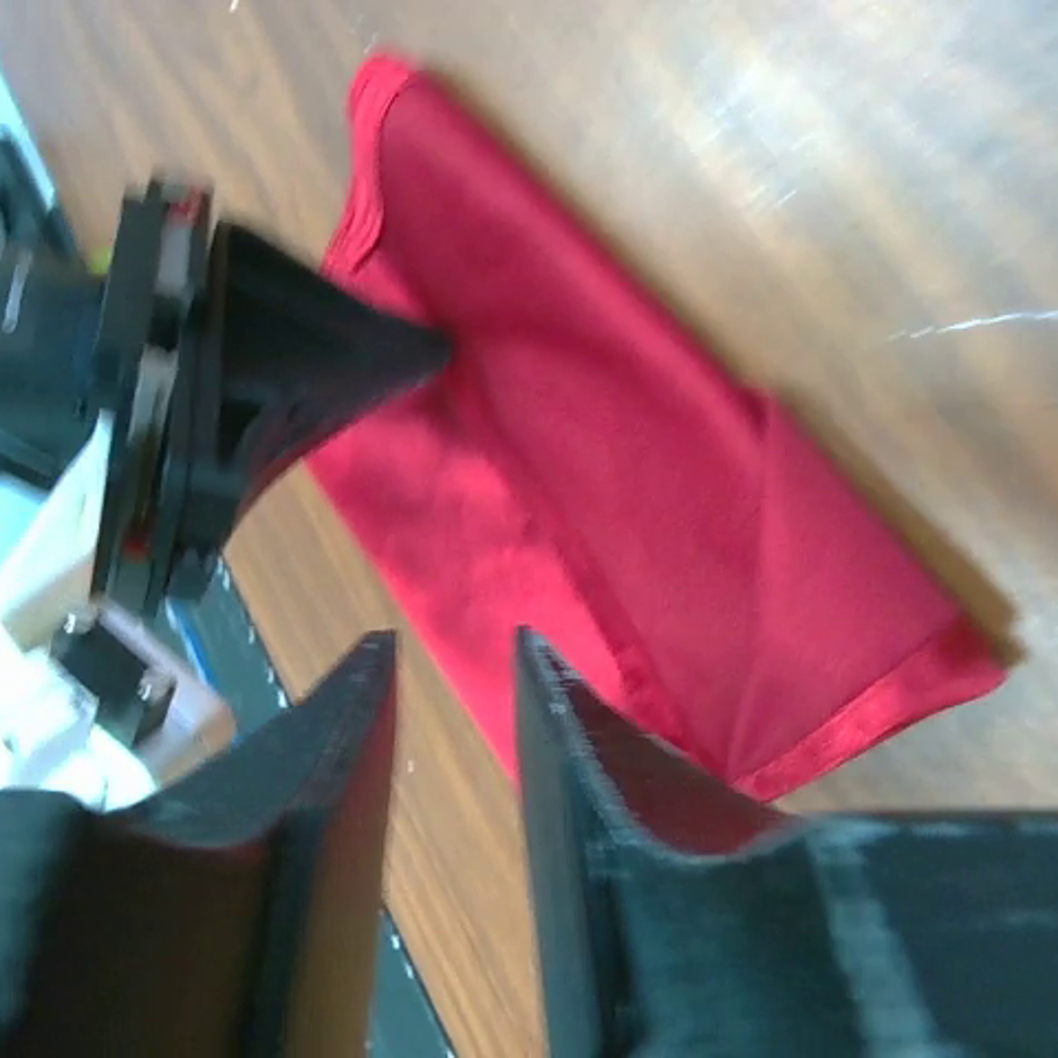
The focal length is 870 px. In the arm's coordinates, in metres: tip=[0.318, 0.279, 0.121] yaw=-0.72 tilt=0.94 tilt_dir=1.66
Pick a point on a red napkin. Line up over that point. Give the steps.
Red napkin: at (583, 486)
Spot straight below the gripper: (745, 531)
Error right in the picture ≈ -0.053 m
Error up in the picture ≈ 0.003 m
Picture right, in the arm's axes = (cos(yaw), sin(yaw)) = (cos(-0.72), sin(-0.72)) = (0.752, -0.659)
Picture up, in the arm's axes = (-sin(yaw), cos(yaw)) = (0.659, 0.752)
Move = error right · picture right + error up · picture up = -0.053 · (0.752, -0.659) + 0.003 · (0.659, 0.752) = (-0.038, 0.037) m
Goal = tip + move = (0.318, 0.279) + (-0.038, 0.037) = (0.280, 0.316) m
Length of the move = √((-0.038)² + 0.037²) = 0.053 m
Already lined up (within 0.02 m)? 0.053 ≥ 0.02, so no
